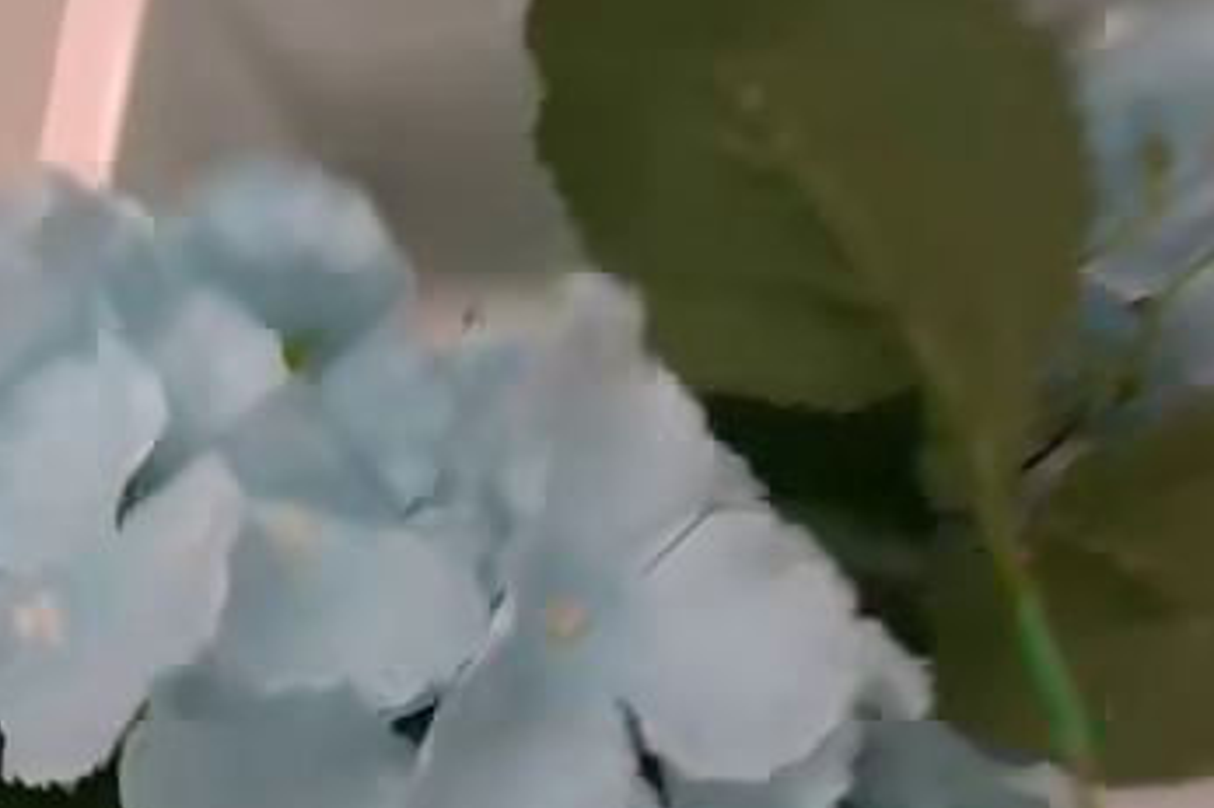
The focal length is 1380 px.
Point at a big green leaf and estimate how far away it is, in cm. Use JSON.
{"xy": [830, 159], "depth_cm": 21.5}
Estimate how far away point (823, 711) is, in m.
0.150
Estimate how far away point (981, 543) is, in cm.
23.2
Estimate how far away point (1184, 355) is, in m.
0.262
